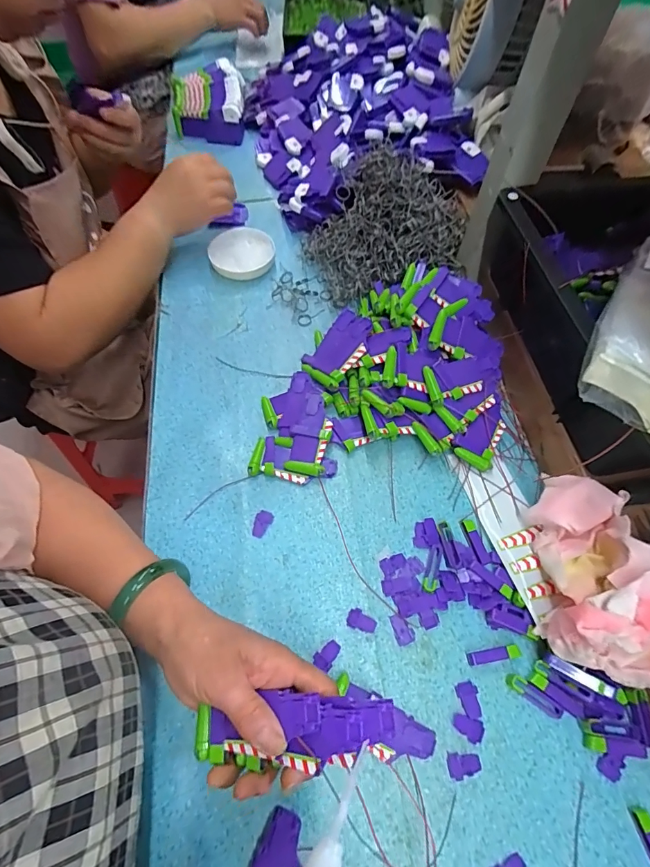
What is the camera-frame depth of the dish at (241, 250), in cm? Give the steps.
Opposite edges: (207, 253), (275, 253)
True size across the view ≈ 9.8 cm
Size in the image = 275 - 207 = 68 px
Focal length ≈ 400 px
Depth = focal length * true size / size in the image = 400 * 9.8 / 68 = 57.6 cm
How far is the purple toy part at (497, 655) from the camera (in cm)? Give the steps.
Opposite edges: (467, 660), (519, 650)
True size across the view ≈ 4.7 cm
Size in the image = sqrt((519 - 467)^2 + (660 - 650)^2) = 53 px
Depth = focal length * true size / size in the image = 400 * 4.7 / 53 = 35.5 cm
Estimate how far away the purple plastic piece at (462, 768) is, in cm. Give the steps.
Opposite edges: (447, 766), (481, 766)
True size across the view ≈ 2.7 cm
Size in the image = 481 - 447 = 34 px
Depth = focal length * true size / size in the image = 400 * 2.7 / 34 = 31.8 cm
